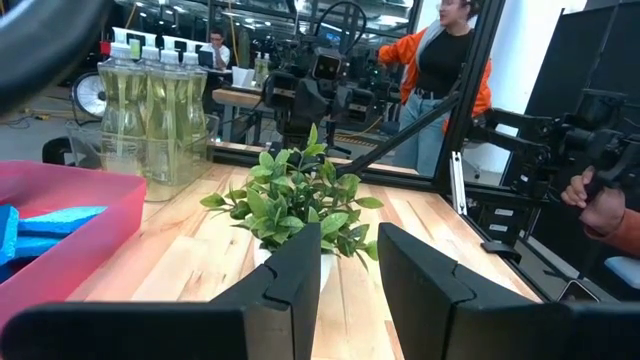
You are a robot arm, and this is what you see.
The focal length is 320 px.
lens-to-point at x=289, y=110 distance (millimeters) = 563
distance camera to the point at x=309, y=70 (millimeters) = 578
the point at x=501, y=292 depth value (millimeters) = 61
sensor-to-point at x=255, y=183 distance (millimeters) = 294
farther from lens, the point at x=300, y=321 or the point at x=582, y=61 = point at x=582, y=61
the point at x=220, y=154 z distance from camera (millimeters) = 736
